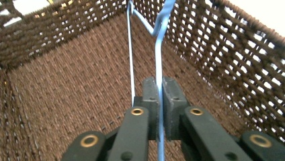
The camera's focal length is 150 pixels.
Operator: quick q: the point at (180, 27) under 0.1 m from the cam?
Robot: No.
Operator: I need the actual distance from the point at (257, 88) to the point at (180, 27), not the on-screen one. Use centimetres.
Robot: Approx. 12.8 cm.
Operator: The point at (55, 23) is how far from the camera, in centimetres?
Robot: Approx. 24.5 cm.
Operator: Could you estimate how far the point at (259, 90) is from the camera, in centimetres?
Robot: Approx. 16.4 cm.
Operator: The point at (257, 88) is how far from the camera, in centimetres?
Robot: Approx. 16.5 cm.
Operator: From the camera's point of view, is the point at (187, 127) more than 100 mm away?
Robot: No.
